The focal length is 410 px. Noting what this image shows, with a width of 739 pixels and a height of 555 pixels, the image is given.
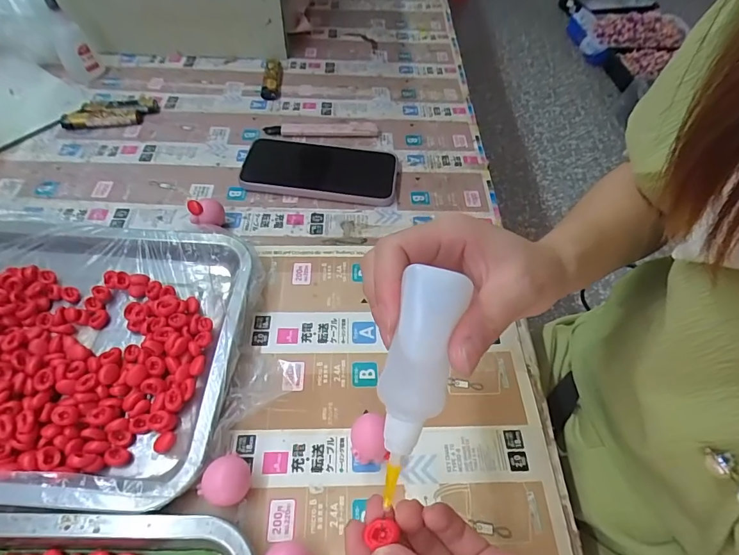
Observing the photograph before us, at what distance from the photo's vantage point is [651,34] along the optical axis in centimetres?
217.8

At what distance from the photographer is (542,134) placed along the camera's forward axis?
172.5 centimetres

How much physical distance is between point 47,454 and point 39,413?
1.21 inches

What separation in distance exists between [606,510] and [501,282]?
0.221 m

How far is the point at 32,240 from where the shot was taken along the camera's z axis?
35.8cm

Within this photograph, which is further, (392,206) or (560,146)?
(560,146)

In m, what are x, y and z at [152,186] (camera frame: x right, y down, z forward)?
(-0.226, -0.095, 0.426)

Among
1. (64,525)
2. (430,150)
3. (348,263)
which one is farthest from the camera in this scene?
(430,150)

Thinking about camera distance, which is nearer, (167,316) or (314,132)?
(167,316)

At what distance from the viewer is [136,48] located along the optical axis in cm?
57.3

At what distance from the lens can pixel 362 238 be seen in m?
0.394

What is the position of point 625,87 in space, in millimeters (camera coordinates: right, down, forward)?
(1143, -848, 1821)

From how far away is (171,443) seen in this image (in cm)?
27.9

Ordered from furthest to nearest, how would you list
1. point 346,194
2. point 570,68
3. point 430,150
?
point 570,68 → point 430,150 → point 346,194

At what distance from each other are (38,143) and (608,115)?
2072 mm

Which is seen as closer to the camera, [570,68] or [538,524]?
[538,524]

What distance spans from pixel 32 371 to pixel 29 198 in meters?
0.211

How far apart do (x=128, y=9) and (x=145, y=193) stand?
286 millimetres

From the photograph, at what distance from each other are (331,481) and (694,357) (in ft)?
0.733

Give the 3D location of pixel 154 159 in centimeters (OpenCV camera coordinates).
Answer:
(-23.7, -13.1, 45.0)

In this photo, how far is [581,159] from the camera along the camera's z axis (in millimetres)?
1641

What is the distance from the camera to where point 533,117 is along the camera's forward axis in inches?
70.97

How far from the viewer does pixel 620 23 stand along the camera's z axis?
7.216 feet
